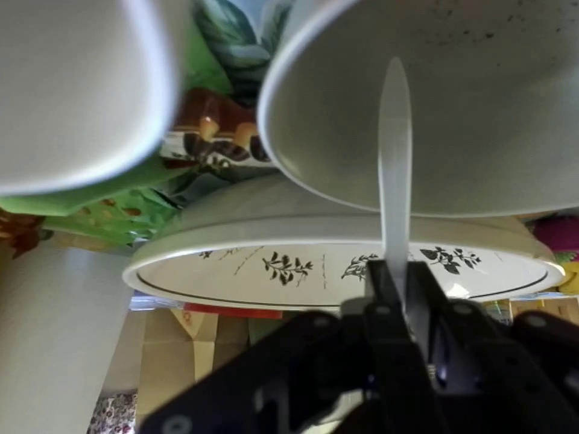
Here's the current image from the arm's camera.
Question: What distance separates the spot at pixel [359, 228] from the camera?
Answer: About 0.202 metres from the camera.

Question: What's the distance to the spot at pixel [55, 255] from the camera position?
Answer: About 0.422 metres from the camera.

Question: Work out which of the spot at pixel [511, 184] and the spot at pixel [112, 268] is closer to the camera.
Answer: It's the spot at pixel [511, 184].

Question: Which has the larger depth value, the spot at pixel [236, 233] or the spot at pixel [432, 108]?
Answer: The spot at pixel [236, 233], I'd say.

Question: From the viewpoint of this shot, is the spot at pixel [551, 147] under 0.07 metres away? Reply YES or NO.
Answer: NO

